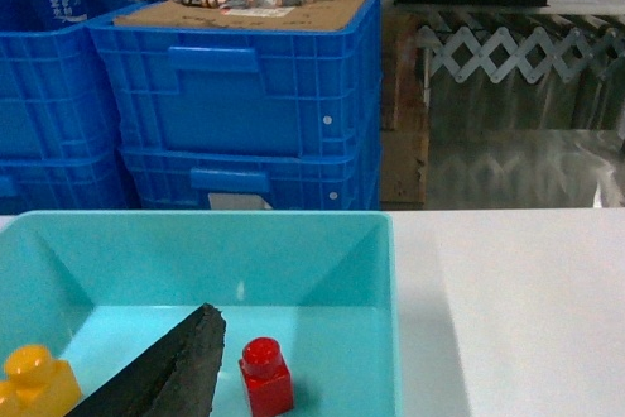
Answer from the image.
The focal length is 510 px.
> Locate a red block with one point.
column 264, row 382
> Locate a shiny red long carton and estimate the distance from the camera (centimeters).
I don't see a shiny red long carton.
